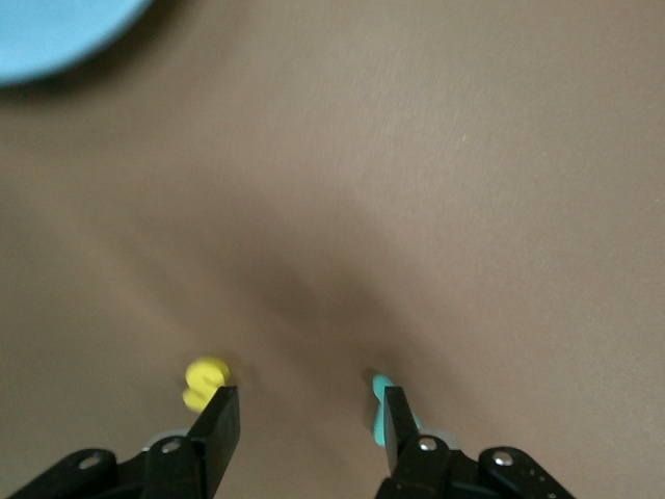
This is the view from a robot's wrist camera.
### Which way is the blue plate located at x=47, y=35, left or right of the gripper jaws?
left

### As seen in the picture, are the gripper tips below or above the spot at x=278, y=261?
below

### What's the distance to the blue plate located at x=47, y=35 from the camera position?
around 176 millimeters

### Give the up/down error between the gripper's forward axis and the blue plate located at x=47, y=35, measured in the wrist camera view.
157 millimeters up

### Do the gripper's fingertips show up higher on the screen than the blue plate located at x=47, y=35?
no

